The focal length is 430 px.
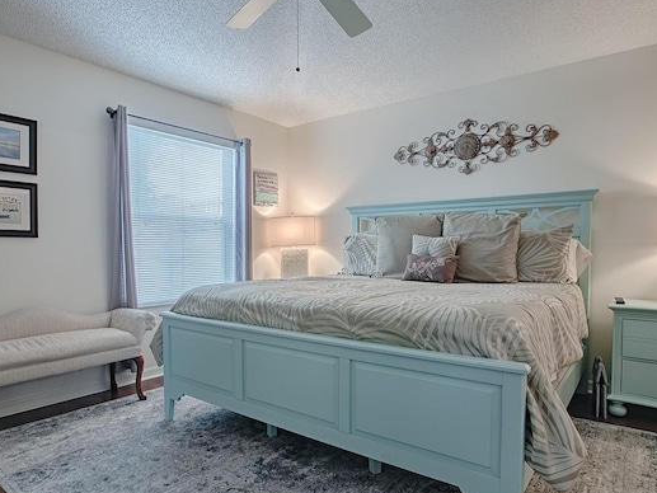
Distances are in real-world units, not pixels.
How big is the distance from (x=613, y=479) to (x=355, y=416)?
1.26 metres

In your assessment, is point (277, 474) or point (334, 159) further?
point (334, 159)

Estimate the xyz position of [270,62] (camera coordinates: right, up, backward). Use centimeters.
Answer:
(-46, 141, -342)

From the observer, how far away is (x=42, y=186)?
3113mm

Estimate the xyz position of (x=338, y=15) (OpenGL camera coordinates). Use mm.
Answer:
(47, 1129, -2193)

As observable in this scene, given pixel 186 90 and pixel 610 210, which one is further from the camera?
pixel 186 90

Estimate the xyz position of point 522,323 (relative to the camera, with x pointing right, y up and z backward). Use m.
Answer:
(0.73, -0.29, -1.65)

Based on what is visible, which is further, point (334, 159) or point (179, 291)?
point (334, 159)

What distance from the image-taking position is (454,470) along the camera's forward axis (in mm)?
1599

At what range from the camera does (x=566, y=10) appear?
2.70 metres

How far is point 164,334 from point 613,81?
12.1 feet

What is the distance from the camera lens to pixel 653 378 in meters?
2.70

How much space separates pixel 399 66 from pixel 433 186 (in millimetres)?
1160

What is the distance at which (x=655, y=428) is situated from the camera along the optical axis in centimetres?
264

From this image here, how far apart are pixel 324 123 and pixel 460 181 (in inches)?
69.1

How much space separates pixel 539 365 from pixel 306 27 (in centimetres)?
244

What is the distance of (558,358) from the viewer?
2.01 m

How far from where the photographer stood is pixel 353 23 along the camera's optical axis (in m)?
2.23

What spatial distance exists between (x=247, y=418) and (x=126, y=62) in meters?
2.81

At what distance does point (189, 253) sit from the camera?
4.16 metres

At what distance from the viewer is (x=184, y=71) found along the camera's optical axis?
356 centimetres

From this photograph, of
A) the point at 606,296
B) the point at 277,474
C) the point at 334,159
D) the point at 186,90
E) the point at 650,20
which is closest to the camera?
the point at 277,474

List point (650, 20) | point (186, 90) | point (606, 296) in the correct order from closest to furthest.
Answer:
point (650, 20), point (606, 296), point (186, 90)
